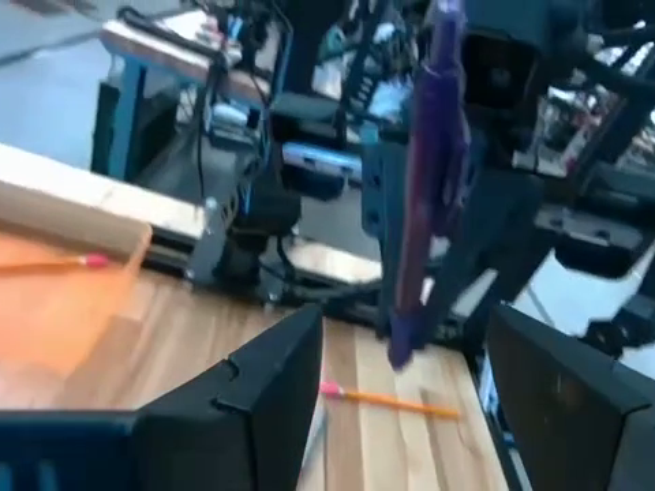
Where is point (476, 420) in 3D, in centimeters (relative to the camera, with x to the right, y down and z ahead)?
(19.5, 22.9, 55.7)

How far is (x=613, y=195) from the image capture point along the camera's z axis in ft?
0.648

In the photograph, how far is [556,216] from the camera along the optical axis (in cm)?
21.2

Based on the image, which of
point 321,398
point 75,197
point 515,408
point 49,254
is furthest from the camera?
point 75,197

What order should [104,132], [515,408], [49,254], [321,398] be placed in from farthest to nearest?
[104,132] > [49,254] > [321,398] > [515,408]

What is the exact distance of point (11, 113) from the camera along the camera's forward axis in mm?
2480

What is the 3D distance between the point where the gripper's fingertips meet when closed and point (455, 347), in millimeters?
601

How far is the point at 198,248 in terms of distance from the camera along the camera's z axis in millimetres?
618

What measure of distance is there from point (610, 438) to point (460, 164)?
0.252ft

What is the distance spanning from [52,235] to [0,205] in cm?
6.2

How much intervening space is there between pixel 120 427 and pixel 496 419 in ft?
2.042

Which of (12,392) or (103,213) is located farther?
(103,213)

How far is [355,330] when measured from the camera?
0.629m

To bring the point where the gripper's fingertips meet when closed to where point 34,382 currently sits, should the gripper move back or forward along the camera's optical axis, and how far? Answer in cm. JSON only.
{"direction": "forward", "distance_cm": 31.8}

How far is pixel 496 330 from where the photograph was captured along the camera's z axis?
97 millimetres

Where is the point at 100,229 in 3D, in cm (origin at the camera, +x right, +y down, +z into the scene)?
(-27.5, -1.9, 56.8)

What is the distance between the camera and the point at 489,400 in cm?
58.9

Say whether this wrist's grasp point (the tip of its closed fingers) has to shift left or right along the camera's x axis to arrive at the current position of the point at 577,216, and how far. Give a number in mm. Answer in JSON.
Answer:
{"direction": "right", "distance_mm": 103}

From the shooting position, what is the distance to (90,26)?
411.9cm

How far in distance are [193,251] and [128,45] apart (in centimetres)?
115.1

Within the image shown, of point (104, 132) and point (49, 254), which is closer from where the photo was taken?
point (49, 254)

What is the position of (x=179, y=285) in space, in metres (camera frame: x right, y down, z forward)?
(-0.188, 0.052, 0.587)

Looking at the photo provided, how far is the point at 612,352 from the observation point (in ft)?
2.112

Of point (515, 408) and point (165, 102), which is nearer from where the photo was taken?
point (515, 408)

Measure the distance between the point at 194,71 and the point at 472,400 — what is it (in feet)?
4.390

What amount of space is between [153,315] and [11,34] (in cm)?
373.9

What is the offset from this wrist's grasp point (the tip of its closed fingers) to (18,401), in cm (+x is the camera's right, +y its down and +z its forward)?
(-28.8, 11.5, 30.0)
